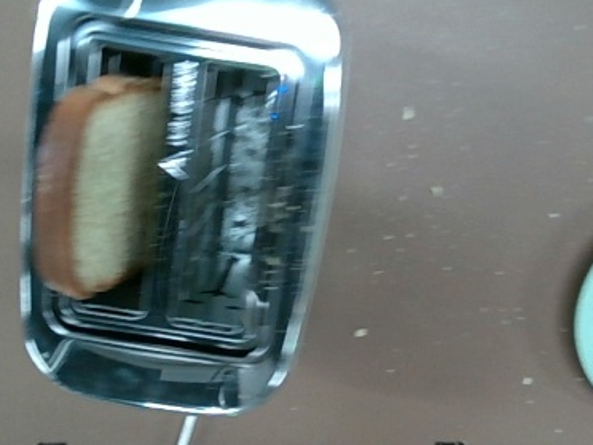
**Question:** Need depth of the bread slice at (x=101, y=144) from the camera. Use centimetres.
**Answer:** 28.4 cm

